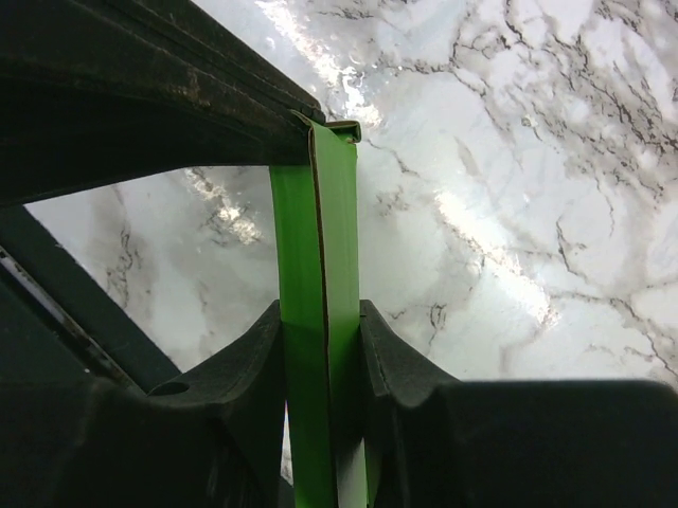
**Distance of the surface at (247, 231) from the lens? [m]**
0.207 m

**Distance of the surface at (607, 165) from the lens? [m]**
0.196 m

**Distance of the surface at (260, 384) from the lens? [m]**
0.086 m

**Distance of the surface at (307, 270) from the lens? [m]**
0.110 m

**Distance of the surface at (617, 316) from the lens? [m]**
0.208 m

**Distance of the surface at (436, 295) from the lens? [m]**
0.209 m

